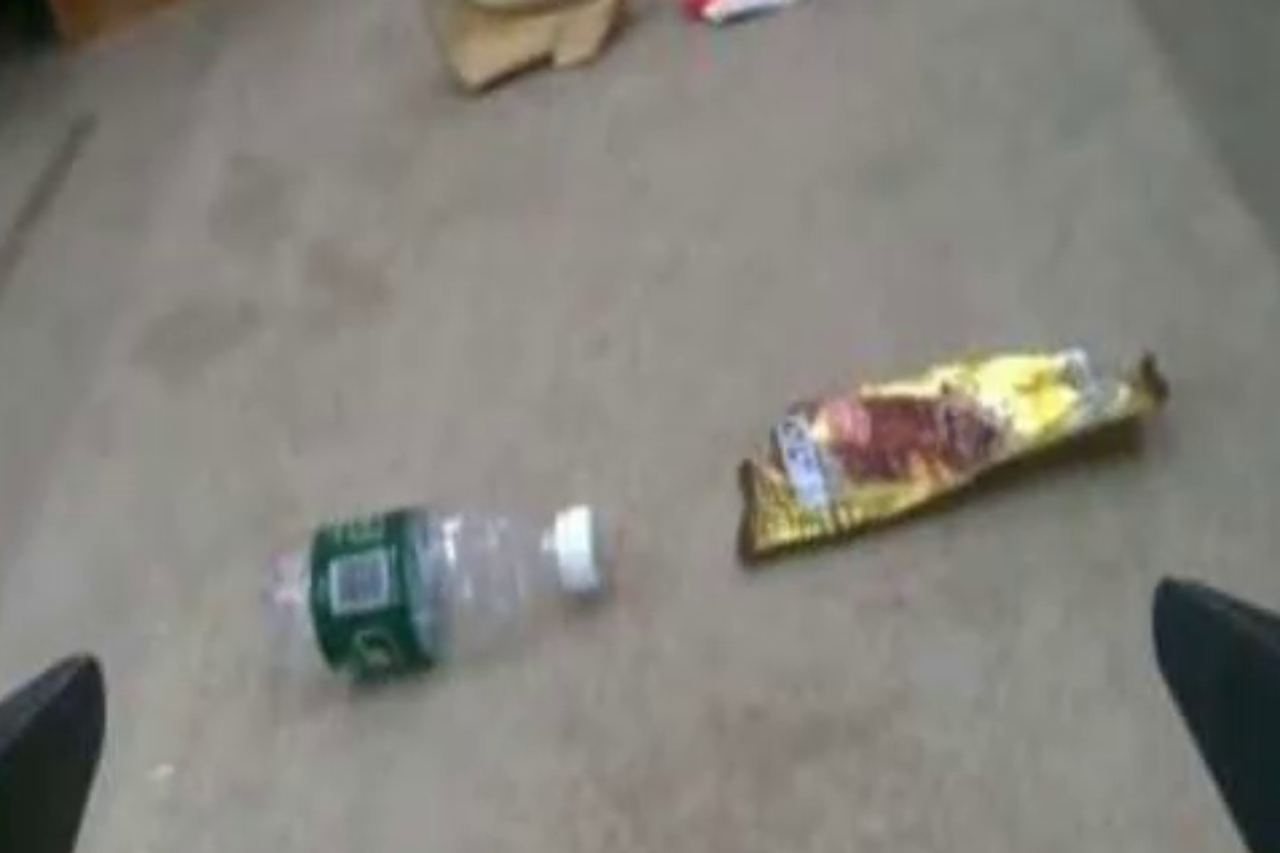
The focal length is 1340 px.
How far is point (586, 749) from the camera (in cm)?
62.5
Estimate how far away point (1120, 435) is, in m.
0.636
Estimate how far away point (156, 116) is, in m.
1.361
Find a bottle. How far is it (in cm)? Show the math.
Position in the image: (390, 594)
Edges: (270, 618), (601, 551)
Size in pixels = √((601 - 270)² + (618 - 551)²) = 338 px
Physical size ≈ 18.1 cm
Distance = focal length × physical size / size in pixels = 1340 × 18.1 / 338 = 71.8 cm
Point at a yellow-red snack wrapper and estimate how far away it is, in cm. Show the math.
Position in the image: (865, 460)
Edges: (741, 494), (1158, 373)
Size in pixels = √((1158 - 741)² + (494 - 373)²) = 434 px
Physical size ≈ 20.1 cm
Distance = focal length × physical size / size in pixels = 1340 × 20.1 / 434 = 62.1 cm
